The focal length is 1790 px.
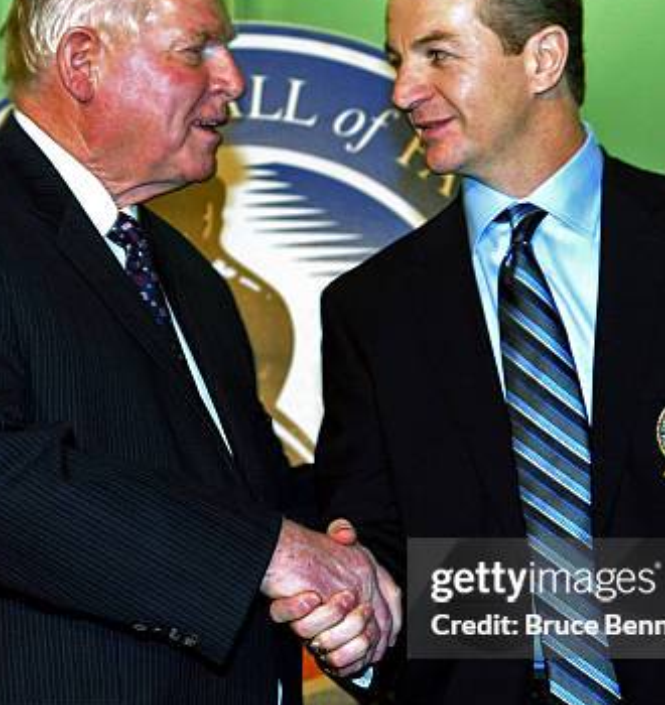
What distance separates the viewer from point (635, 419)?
6.23ft

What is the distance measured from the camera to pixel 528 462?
6.31 feet

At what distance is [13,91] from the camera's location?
2175 mm

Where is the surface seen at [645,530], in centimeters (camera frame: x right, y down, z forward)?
(33, 19, 188)

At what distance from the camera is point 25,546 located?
1.64 metres

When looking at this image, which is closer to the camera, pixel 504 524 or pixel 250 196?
pixel 504 524

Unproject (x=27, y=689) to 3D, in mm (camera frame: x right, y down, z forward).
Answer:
(-288, 319, 1683)

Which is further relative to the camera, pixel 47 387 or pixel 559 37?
pixel 559 37

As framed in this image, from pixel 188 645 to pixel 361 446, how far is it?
0.46 metres

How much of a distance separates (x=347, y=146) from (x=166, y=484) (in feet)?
4.07

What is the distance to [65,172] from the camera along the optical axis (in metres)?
2.06

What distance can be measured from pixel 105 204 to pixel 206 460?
14.6 inches

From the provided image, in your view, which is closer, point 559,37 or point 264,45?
point 559,37

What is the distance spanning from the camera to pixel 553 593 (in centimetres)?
187

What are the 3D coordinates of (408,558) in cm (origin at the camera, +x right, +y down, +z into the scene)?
(8, 23, 199)

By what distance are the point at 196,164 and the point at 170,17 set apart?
179 mm

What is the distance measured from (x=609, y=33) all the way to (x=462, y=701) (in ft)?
4.52

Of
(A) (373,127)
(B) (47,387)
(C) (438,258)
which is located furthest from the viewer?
(A) (373,127)

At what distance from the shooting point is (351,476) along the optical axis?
6.76ft

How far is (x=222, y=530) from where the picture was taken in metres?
1.68

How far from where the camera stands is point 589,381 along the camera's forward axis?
196 cm

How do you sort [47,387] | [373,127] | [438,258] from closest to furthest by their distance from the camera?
[47,387] → [438,258] → [373,127]

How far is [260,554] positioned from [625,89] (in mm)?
1430
